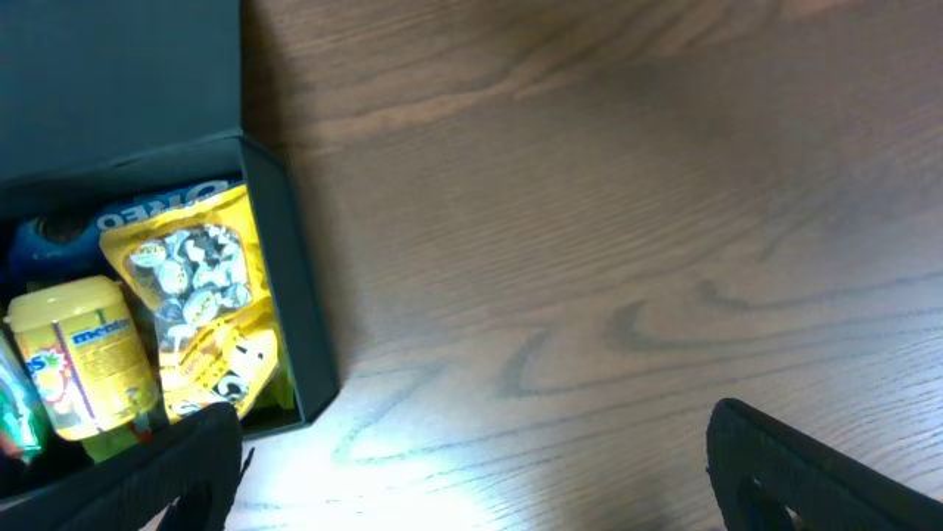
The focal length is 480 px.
[request] How much do the fingers need to go left or right to get in line with the container at pixel [69, 323]?
[reply] 0.249 m left.
[request] Is the target, the yellow snack packet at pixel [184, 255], left or right of where the fingers are?
[reply] Left.
[request] how far till the fingertips are even with the yellow snack packet
[reply] Roughly 0.204 m.
[request] Looking down the gripper's axis, how far ahead of the tips is the container at pixel [69, 323]?
[reply] Roughly 0.180 m.
